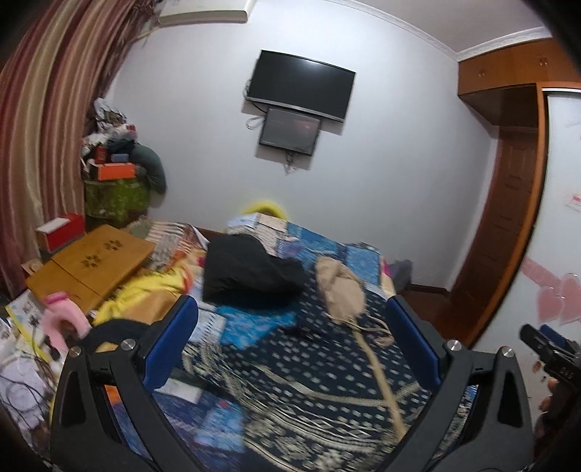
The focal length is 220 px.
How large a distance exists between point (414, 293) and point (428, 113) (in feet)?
5.763

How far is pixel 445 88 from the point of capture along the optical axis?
133.5 cm

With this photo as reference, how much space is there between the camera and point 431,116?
56.99 inches

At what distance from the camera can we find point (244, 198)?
165.5cm

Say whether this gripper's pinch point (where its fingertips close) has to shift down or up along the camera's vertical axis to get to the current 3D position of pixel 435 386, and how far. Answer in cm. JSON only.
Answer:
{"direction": "down", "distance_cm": 2.1}

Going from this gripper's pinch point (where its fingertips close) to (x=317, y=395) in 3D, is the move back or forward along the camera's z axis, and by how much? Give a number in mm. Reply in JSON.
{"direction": "forward", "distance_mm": 160}

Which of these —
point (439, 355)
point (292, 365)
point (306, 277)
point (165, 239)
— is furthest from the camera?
point (165, 239)

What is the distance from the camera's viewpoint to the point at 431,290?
6.848 feet

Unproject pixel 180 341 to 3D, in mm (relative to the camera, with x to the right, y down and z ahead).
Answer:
(-51, 49, 87)

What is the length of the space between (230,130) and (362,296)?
1436 millimetres

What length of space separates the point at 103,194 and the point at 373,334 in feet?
5.491

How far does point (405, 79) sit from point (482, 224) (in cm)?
160.8

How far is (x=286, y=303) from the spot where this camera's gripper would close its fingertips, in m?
0.471

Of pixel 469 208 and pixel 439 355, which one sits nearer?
pixel 439 355

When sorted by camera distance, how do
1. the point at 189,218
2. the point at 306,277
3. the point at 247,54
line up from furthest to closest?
the point at 189,218, the point at 247,54, the point at 306,277

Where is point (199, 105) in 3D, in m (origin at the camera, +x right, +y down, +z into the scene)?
(-0.683, -0.977, 1.371)

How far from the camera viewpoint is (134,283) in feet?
1.448

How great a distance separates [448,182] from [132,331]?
2.343 m

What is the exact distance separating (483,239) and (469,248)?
22.2 cm

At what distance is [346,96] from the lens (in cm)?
135.5

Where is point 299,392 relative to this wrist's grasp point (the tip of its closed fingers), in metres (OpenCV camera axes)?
(0.014, 0.222, 0.168)

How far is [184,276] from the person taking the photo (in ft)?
1.834

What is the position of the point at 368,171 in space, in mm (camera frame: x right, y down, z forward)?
(606, -499, 1620)

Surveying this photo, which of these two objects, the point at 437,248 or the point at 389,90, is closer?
the point at 389,90

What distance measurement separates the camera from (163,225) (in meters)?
1.057

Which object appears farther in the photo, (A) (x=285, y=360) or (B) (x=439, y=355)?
(A) (x=285, y=360)

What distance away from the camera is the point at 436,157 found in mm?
1586
